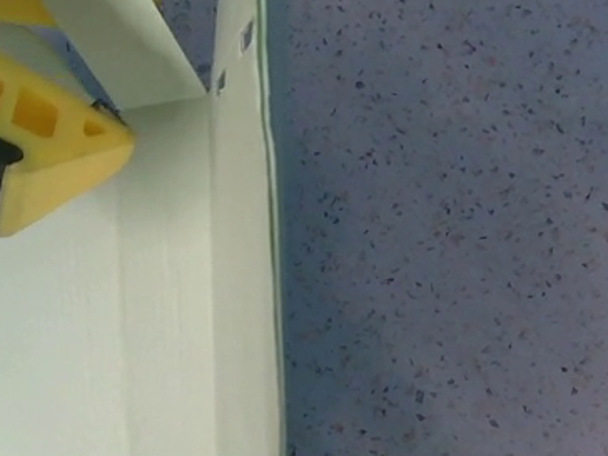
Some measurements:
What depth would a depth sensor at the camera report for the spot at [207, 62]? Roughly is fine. 27 cm
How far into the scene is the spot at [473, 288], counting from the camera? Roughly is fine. 25 cm
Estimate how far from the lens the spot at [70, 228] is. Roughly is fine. 24 cm
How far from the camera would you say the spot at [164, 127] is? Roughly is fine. 23 cm
